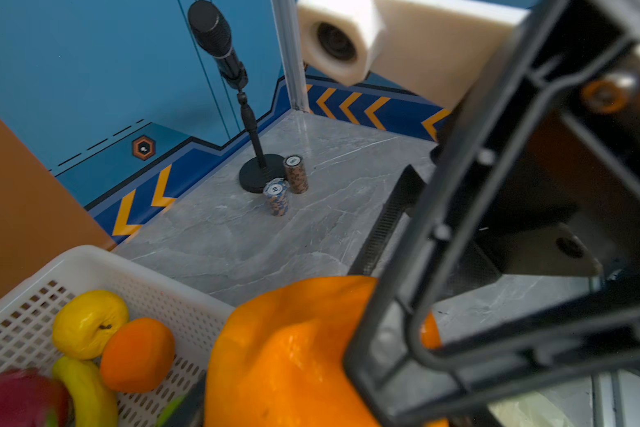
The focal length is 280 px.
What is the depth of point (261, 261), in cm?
46.3
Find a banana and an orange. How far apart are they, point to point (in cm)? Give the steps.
Banana: at (93, 397), depth ≈ 30.7 cm
Orange: at (137, 359), depth ≈ 31.6 cm
Difference in the image plane ≈ 5.5 cm
Depth difference = 31.6 − 30.7 = 0.9 cm
Total distance = √(difference in the image plane² + depth difference²) = √(5.5² + 0.9²) = 5.6 cm
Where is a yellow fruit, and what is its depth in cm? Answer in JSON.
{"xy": [93, 315], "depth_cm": 34.2}
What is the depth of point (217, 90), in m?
0.642
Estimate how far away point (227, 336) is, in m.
0.070
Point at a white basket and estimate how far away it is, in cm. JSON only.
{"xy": [5, 340], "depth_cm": 32.6}
